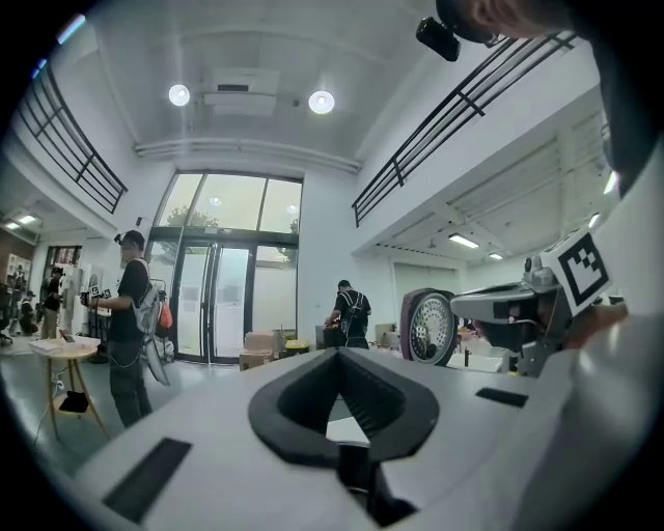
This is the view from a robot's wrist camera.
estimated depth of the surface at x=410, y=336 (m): 0.4
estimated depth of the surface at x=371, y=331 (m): 3.3
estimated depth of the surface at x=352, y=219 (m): 3.8
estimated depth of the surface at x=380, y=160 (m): 2.9
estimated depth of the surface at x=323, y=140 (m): 3.2
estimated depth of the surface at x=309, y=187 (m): 3.6
